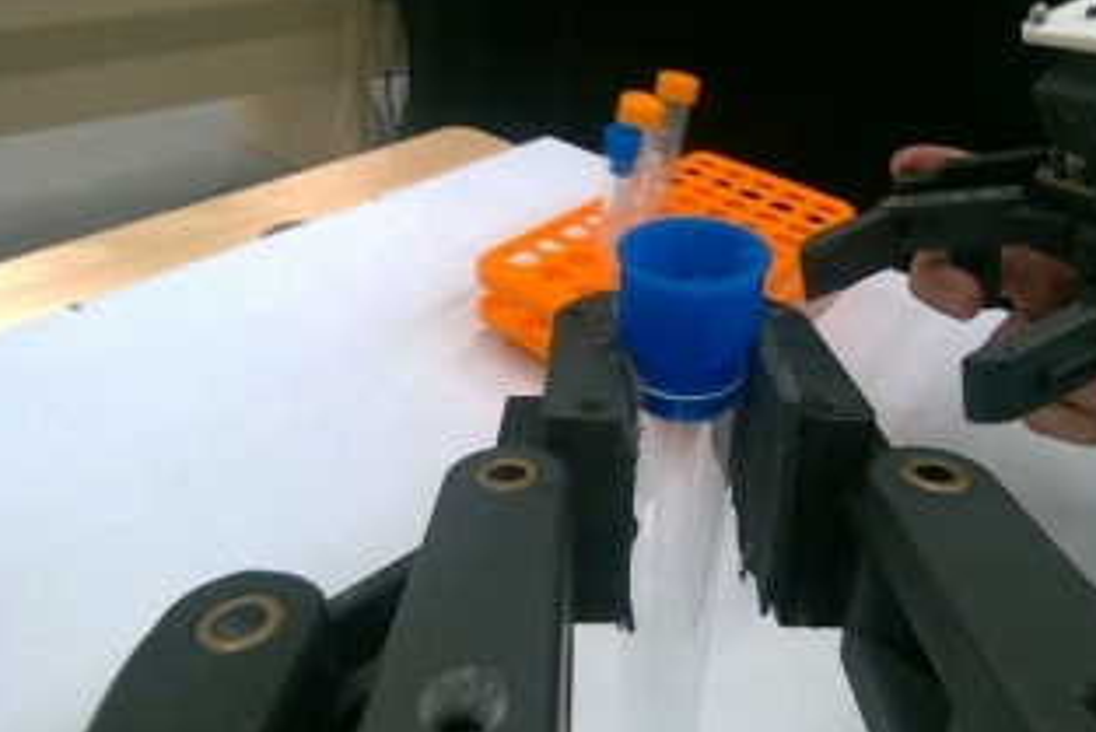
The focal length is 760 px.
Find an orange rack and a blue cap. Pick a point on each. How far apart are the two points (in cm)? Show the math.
Orange rack: at (551, 267), depth ≈ 38.4 cm
Blue cap: at (695, 260), depth ≈ 10.3 cm
Offset in the image plane ≈ 4.4 cm
Depth offset = 38.4 - 10.3 = 28.1 cm
Straight-line distance = sqrt(offset in the image plane^2 + depth offset^2) = sqrt(4.4^2 + 28.1^2) = 28.4 cm
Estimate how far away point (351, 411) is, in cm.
34.8
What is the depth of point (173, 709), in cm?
4.9
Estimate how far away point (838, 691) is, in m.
0.263
